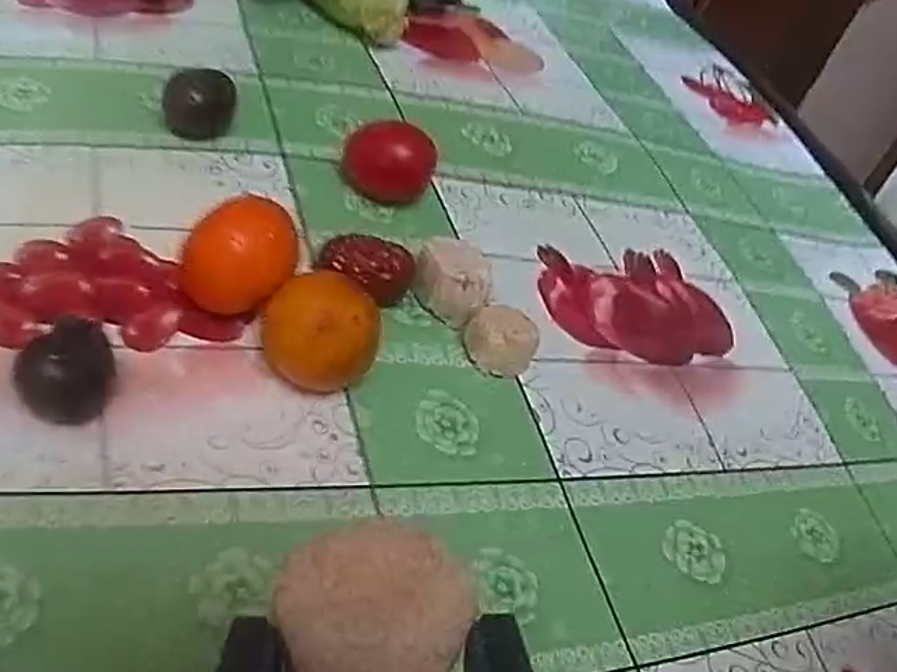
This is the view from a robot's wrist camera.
Input: Does moving the dark plum at pixel (64, 370) leftward, as the camera sees it, eat into the gap between it and the tomato at pixel (389, 161)?
Output: No.
Input: With a barrier placed midway between the round beige fruit at pixel (375, 611) and the dark plum at pixel (64, 370), which side of it in the image, right or left, would the arm reach to grab the dark plum at pixel (64, 370)?
Output: Left.
Input: If depth keying removed only the more distant of the round beige fruit at pixel (375, 611) and the dark plum at pixel (64, 370), would the dark plum at pixel (64, 370) stay in the picture?
Output: No.
Input: Someone ordered these by distance from the lens, farthest first: the round beige fruit at pixel (375, 611), then the dark plum at pixel (64, 370). Is that wrong or correct?
Output: Wrong.
